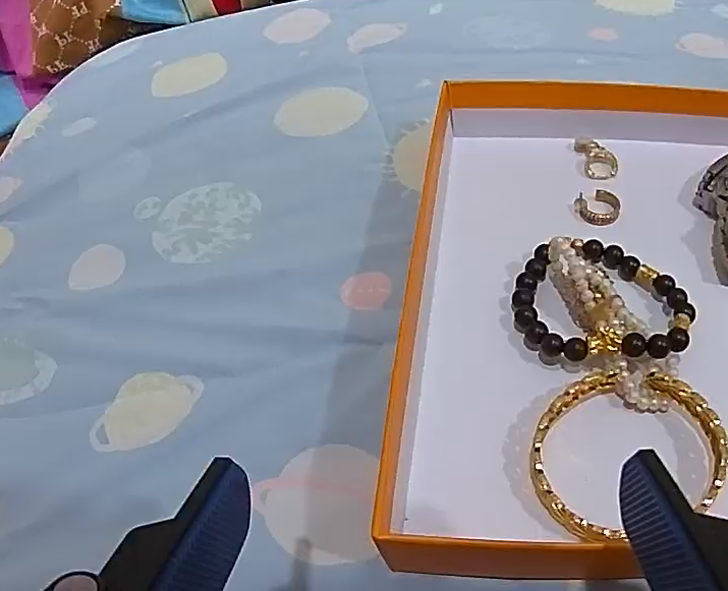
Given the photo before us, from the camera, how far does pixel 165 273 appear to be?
0.852 feet

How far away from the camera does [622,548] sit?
5.47 inches

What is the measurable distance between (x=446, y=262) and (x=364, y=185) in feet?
0.203

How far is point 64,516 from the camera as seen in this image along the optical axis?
190mm

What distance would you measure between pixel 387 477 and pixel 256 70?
29.0 cm

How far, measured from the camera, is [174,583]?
79 mm

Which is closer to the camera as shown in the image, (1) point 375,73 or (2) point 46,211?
(2) point 46,211

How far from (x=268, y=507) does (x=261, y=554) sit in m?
0.016

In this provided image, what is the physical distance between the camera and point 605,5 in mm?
376

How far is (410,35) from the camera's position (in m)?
0.370

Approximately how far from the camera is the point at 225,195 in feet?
0.942

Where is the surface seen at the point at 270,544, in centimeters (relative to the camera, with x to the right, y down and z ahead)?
(-2.9, 7.4, 17.6)

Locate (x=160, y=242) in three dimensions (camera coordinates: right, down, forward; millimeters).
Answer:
(-92, -24, 273)

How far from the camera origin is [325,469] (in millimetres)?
190

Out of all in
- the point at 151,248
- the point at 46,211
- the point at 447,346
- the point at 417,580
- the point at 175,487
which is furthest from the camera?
the point at 46,211

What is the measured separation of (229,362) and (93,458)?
62mm

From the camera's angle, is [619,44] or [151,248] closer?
[151,248]

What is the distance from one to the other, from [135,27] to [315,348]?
38.4cm

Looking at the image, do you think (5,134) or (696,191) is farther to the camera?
(5,134)

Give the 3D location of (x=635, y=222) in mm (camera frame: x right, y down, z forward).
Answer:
(110, -30, 237)

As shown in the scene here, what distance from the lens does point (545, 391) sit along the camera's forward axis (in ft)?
0.640

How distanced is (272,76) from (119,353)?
7.85 inches

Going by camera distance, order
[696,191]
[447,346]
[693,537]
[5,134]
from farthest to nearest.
[5,134], [696,191], [447,346], [693,537]
